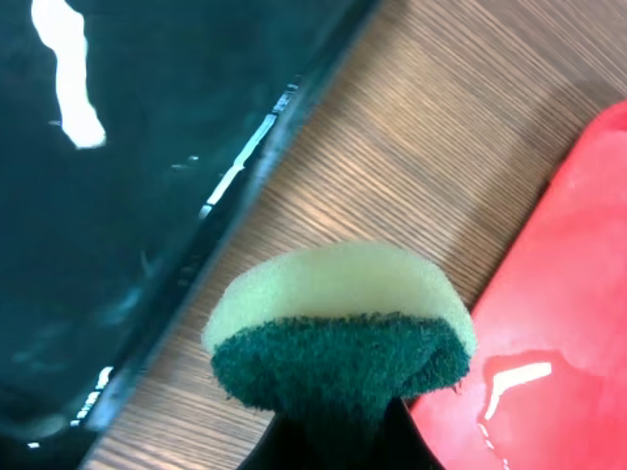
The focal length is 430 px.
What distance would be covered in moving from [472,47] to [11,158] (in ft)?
0.667

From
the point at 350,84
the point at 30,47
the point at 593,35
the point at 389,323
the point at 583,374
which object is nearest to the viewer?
the point at 389,323

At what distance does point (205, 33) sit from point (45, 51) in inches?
2.27

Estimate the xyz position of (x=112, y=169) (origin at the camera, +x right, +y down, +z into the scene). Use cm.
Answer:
(-7.8, -2.6, 17.1)

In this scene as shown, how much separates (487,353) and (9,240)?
22.4cm

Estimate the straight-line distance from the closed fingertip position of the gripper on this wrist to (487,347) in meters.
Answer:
0.156

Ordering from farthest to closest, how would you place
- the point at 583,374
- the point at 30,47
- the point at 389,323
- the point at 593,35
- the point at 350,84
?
the point at 583,374 > the point at 593,35 > the point at 350,84 > the point at 30,47 > the point at 389,323

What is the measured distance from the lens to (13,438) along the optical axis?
174mm

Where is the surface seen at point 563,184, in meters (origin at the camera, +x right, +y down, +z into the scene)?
(0.136, -0.027, 0.220)

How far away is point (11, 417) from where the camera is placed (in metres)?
0.174

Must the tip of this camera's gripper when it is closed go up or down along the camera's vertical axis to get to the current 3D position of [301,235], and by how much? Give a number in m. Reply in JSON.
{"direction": "up", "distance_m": 0.034}

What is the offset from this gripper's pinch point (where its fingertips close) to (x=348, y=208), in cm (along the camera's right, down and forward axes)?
(1.0, -4.7, 10.3)

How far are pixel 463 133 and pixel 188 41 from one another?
5.17 inches

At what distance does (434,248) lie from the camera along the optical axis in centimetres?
21.0

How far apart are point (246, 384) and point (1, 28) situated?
0.163m

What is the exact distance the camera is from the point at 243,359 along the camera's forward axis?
2.89 inches

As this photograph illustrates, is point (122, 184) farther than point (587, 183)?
No

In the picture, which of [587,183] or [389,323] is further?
[587,183]

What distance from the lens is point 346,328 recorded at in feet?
0.220

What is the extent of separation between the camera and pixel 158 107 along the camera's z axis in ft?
0.565

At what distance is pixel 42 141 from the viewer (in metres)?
0.165

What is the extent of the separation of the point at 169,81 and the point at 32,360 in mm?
122

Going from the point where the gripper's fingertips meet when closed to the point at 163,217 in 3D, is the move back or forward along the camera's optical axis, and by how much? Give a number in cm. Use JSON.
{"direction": "forward", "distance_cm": 8.3}

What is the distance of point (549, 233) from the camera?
222 mm

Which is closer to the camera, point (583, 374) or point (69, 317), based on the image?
point (69, 317)

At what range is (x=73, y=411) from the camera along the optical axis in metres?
0.179

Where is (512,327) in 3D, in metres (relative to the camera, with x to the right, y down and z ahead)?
(0.109, 0.050, 0.223)
